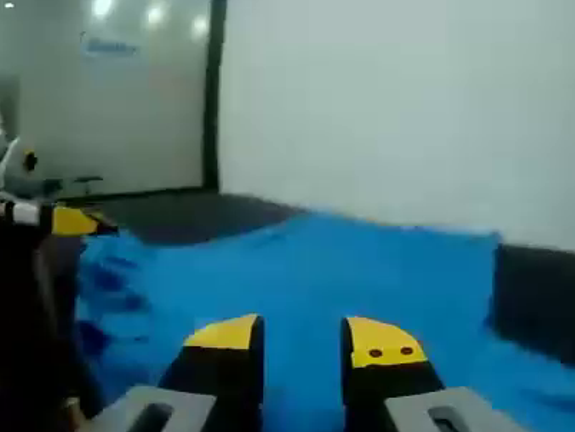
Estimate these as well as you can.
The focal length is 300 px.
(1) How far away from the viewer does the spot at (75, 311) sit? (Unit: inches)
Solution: 10.4
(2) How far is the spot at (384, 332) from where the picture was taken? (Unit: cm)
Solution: 9.7
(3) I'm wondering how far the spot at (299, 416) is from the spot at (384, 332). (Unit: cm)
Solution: 12.6
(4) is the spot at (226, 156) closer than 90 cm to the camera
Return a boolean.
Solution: false
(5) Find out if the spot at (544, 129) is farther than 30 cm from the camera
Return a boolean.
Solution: true
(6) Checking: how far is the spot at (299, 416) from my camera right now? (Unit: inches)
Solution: 6.8
